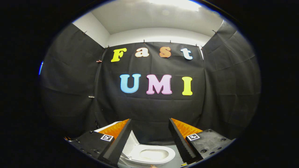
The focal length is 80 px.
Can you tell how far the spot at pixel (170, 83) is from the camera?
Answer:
0.996m
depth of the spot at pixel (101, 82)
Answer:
1.082m
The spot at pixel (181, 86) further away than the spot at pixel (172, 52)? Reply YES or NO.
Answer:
NO
